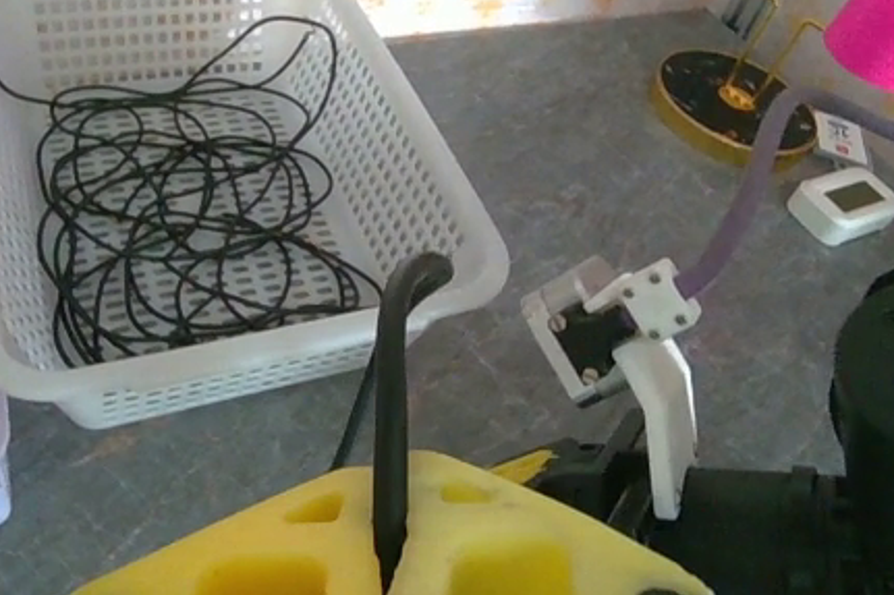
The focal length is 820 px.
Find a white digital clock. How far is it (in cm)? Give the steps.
Pixel: (843, 206)
Edge pixels: (818, 178), (871, 231)
Span in pixels = sqrt((871 - 818)^2 + (231 - 178)^2) = 75 px
Physical span ≈ 5.8 cm
Depth = focal length * physical span / span in pixels = 820 * 5.8 / 75 = 63.4 cm
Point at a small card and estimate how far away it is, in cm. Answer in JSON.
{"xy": [843, 146], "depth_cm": 75.2}
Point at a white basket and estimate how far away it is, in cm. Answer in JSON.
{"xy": [133, 15], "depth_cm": 59.5}
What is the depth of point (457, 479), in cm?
8.3
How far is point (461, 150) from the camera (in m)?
0.66
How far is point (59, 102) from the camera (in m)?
0.57
